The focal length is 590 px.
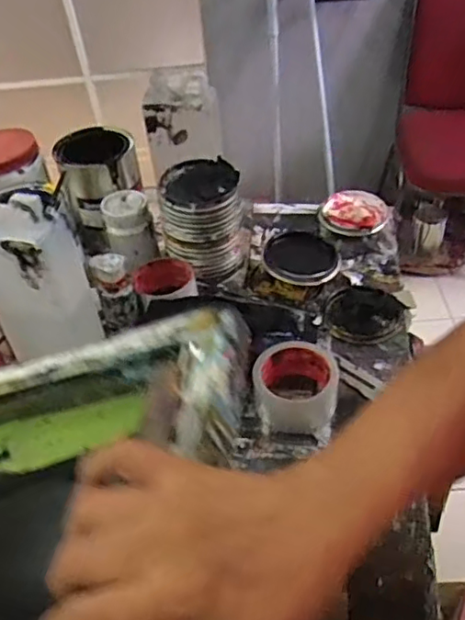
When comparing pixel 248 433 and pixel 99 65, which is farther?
pixel 99 65

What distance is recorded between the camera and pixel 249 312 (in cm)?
75.9

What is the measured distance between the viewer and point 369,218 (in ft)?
2.966

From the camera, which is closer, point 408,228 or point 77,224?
point 77,224

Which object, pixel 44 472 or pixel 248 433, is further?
pixel 248 433

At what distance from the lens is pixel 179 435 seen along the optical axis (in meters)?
0.362

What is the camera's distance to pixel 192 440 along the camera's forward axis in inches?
13.90

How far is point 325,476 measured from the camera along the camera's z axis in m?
0.311

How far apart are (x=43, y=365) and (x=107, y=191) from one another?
0.395 meters

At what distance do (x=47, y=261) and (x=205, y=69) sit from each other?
1.734 meters

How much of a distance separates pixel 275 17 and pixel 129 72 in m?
0.530

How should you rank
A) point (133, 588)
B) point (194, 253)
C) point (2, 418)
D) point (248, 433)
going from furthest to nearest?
point (194, 253)
point (248, 433)
point (2, 418)
point (133, 588)

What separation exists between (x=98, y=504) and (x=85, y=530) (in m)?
0.013

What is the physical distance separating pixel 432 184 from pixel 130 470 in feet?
5.951

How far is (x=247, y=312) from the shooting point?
29.92 inches

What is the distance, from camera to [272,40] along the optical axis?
196.2cm

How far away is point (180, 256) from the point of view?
785 mm

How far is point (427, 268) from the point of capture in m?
2.052

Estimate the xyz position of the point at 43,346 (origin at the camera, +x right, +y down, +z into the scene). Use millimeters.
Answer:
(-212, 42, 672)

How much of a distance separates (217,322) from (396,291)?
1.435 feet

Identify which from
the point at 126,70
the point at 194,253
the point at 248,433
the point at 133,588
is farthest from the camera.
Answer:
the point at 126,70

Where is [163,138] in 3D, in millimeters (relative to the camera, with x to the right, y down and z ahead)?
(-93, -232, 815)

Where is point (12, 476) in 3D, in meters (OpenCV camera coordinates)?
(-0.173, 0.131, 0.467)
